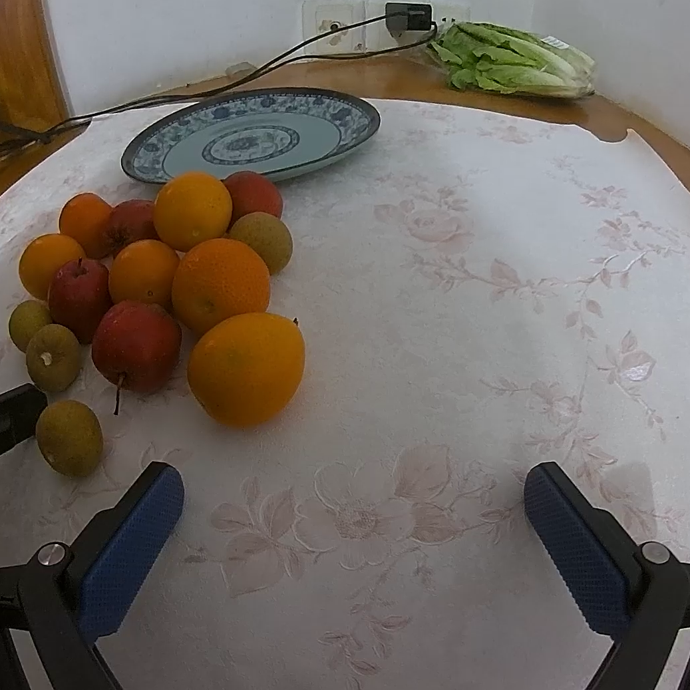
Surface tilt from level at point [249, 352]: 13°
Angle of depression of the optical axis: 51°
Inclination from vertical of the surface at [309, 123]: 86°
